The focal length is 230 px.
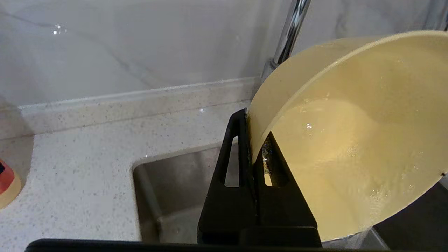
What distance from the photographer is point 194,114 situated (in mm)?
418

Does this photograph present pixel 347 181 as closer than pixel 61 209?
Yes

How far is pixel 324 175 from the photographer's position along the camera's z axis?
17.1 cm

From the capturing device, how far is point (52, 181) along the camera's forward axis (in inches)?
12.47

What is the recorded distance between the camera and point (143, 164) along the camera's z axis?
34.7 cm

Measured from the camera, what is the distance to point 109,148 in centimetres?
35.5

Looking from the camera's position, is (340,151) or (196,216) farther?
(196,216)

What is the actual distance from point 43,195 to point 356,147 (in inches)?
14.77

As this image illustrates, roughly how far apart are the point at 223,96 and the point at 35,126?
33.2 centimetres

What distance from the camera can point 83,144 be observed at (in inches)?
14.06

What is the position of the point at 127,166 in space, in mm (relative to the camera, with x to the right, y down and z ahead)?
(-147, 56, 338)

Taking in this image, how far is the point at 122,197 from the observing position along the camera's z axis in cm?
30.6

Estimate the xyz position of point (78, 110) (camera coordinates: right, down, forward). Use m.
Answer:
(-0.253, -0.032, 0.388)

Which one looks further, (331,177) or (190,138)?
(190,138)

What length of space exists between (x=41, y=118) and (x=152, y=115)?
186 mm

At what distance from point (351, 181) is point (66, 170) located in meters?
0.362

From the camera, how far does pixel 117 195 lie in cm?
30.7
